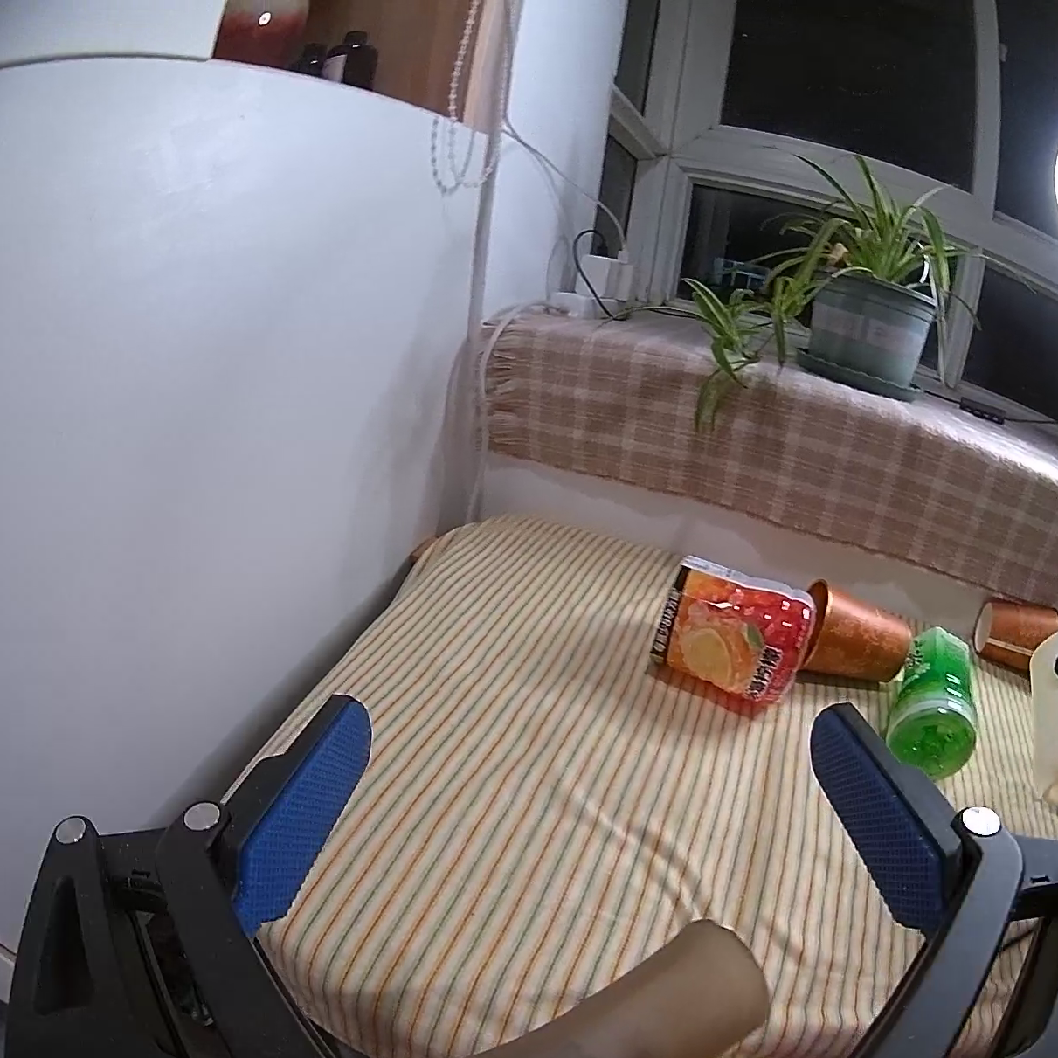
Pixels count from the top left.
teleop here, will the orange snack can fit between the pads at 140 mm open?
yes

